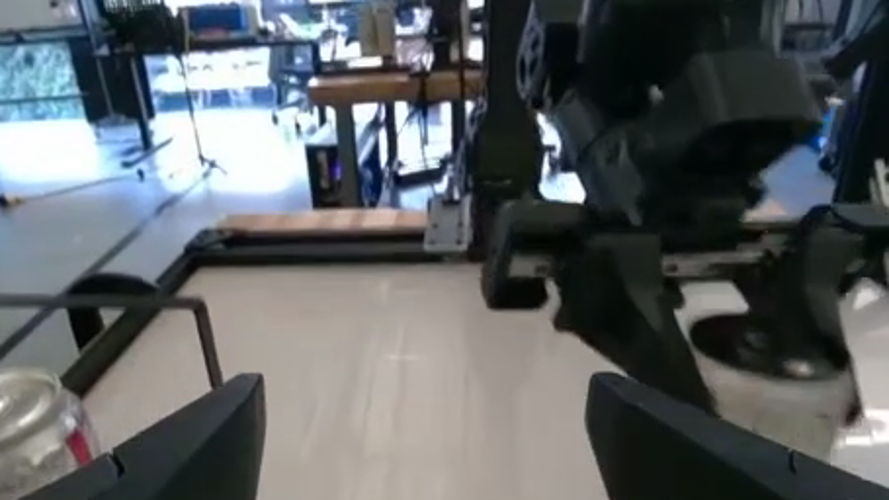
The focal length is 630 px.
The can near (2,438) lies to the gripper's left.
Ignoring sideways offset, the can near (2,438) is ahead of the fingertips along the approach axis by 0.107 m.
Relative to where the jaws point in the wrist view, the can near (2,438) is 0.078 m down.
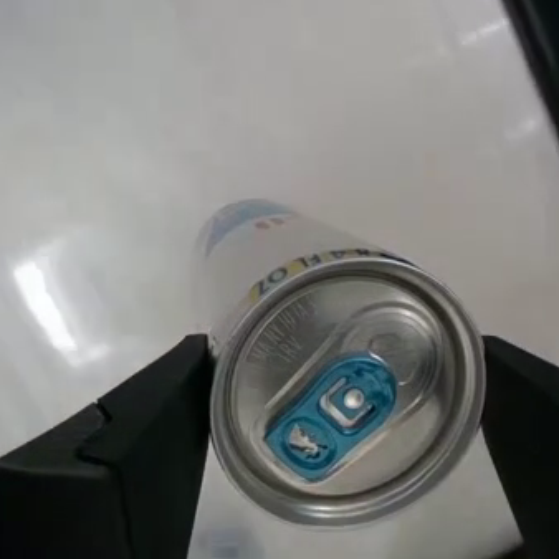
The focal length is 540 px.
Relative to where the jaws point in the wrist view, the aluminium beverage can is 0.002 m down.
